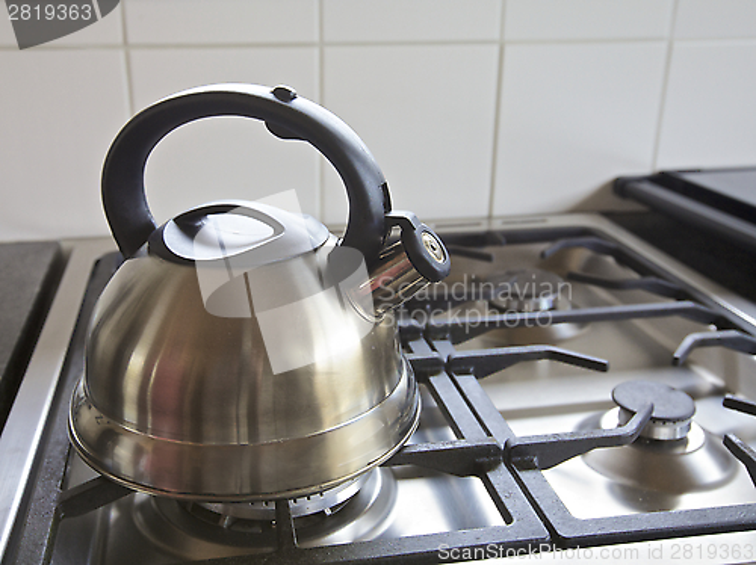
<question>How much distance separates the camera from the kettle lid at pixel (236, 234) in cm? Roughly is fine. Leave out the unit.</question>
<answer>64</answer>
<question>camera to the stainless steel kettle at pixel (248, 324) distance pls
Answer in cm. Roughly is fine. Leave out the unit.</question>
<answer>61</answer>
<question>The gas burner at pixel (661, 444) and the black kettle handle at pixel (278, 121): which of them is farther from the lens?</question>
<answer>gas burner</answer>
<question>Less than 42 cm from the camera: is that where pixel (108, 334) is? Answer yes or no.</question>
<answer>no</answer>
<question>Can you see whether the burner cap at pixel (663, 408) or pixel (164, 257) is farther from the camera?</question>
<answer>burner cap at pixel (663, 408)</answer>
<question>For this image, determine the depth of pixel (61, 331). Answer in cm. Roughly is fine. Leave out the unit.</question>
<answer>84</answer>
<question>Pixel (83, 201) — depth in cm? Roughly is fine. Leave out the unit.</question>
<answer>104</answer>
